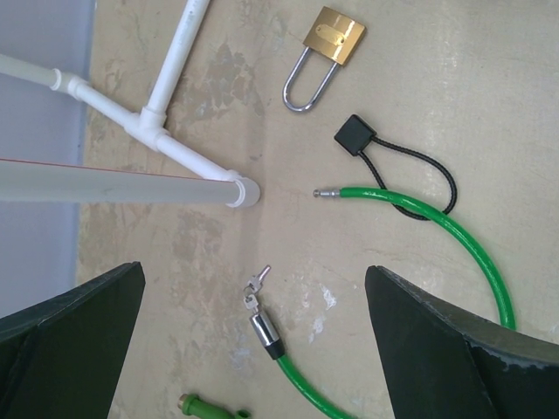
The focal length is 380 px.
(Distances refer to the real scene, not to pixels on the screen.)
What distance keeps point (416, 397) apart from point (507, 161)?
323 millimetres

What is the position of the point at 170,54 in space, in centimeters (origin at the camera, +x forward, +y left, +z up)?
(49.2, 14.4, 20.5)

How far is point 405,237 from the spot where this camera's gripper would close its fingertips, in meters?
0.284

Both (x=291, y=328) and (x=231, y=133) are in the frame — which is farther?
(x=231, y=133)

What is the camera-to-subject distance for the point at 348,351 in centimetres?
42.4

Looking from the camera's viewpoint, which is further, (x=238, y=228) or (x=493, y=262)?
(x=238, y=228)

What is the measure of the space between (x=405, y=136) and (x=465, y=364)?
34.7 centimetres

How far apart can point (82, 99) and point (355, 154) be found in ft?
1.449

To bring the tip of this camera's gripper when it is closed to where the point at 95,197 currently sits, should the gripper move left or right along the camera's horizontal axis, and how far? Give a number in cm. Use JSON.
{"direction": "left", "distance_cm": 11.8}

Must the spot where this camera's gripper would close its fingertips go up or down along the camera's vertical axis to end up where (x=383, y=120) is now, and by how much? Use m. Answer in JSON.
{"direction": "up", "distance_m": 0.121}

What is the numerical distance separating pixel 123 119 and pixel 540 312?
547mm

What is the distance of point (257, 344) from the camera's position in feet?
1.564

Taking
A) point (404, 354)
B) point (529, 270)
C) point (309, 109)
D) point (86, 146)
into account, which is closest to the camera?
point (404, 354)

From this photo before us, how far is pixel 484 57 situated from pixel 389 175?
0.140 meters

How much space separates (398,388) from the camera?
4.38 inches

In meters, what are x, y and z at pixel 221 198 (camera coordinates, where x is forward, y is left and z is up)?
(0.396, 0.062, 0.011)

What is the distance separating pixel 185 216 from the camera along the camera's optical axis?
1.720ft

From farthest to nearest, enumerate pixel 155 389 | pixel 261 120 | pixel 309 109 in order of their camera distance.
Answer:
1. pixel 155 389
2. pixel 261 120
3. pixel 309 109

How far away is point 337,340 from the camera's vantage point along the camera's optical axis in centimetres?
42.9

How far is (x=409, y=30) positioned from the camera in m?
0.387

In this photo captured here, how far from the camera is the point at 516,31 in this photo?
13.62 inches

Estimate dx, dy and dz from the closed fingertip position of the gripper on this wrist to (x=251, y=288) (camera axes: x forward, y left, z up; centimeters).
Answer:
(32.8, 2.6, -7.5)

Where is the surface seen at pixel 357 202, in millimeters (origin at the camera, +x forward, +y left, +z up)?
(415, -86, 8)

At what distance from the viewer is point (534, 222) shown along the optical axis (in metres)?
0.343

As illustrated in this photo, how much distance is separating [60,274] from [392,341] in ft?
2.230

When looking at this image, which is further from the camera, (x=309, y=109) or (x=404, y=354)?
(x=309, y=109)

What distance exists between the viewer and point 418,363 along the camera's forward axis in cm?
9.6
